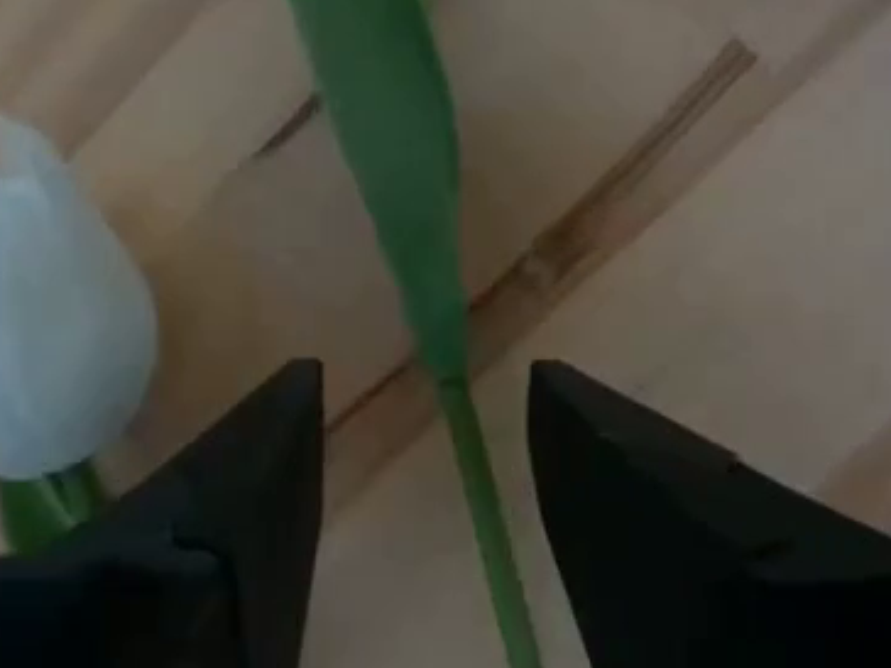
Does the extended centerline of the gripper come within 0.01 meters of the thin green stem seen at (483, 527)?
no
